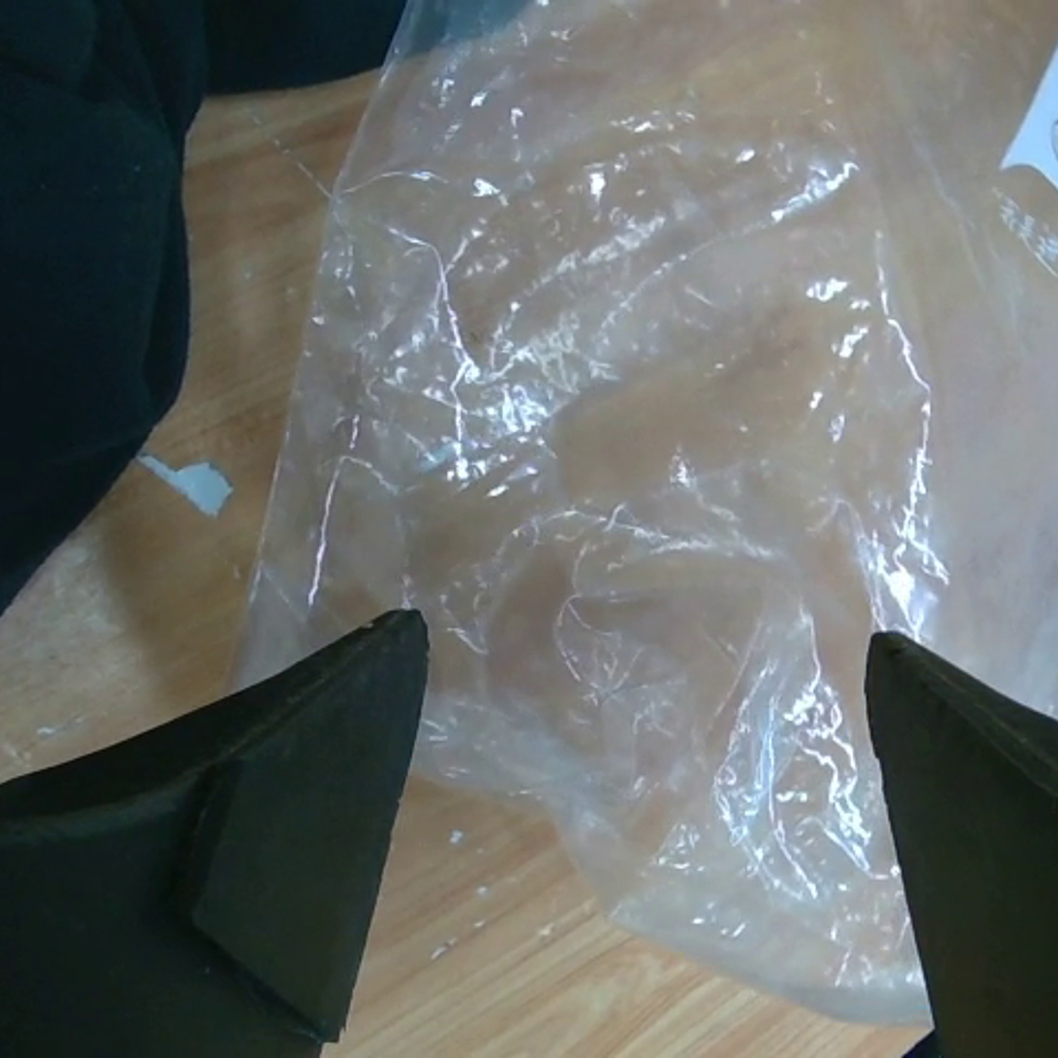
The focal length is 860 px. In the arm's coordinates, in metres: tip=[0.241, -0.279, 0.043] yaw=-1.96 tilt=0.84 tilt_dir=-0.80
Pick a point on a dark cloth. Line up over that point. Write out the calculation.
Dark cloth: at (62, 100)
Where the gripper would land: (579, 606)
Gap right in the image ≈ -0.077 m
Gap up in the image ≈ 0.068 m
Image right, in the arm's axes = (cos(yaw), sin(yaw)) = (cos(-1.96), sin(-1.96)) = (-0.379, -0.925)
Image up, in the arm's axes = (-sin(yaw), cos(yaw)) = (0.925, -0.379)
Move = gap right · image right + gap up · image up = -0.077 · (-0.379, -0.925) + 0.068 · (0.925, -0.379) = (0.092, 0.045) m
Goal = tip + move = (0.241, -0.279) + (0.092, 0.045) = (0.333, -0.234) m
Length of the move = √(0.092² + 0.045²) = 0.102 m
Already lined up (within 0.02 m)? 0.102 ≥ 0.02, so no
